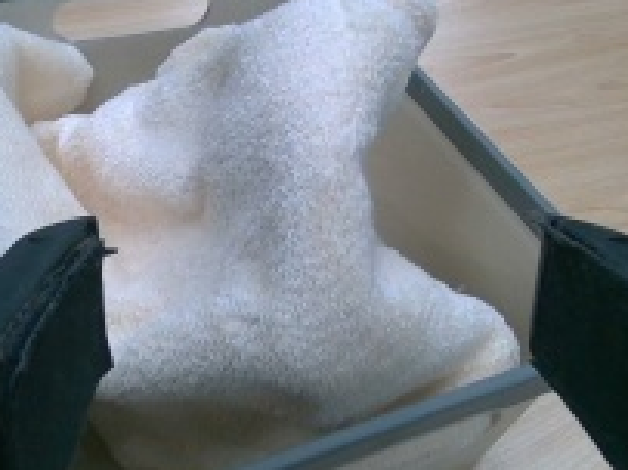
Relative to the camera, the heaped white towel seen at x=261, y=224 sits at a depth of 6.7 inches.
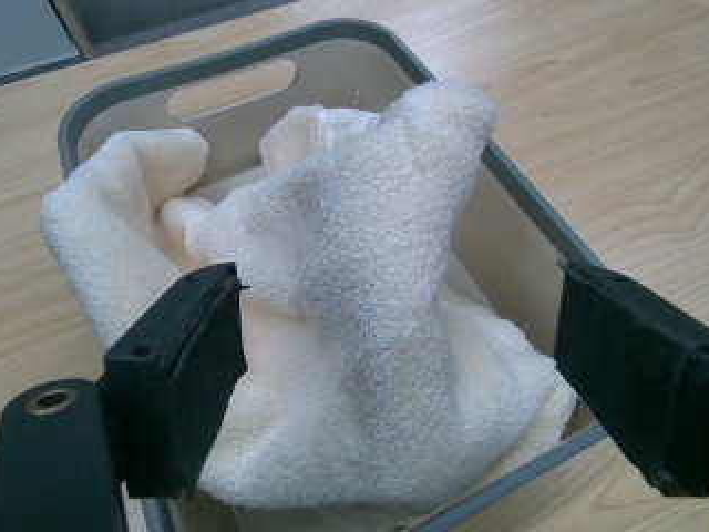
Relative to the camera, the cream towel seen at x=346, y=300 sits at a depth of 5.6 inches.
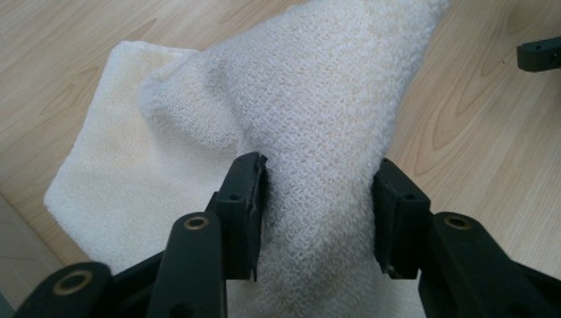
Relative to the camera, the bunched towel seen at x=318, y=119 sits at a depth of 3.7 inches.
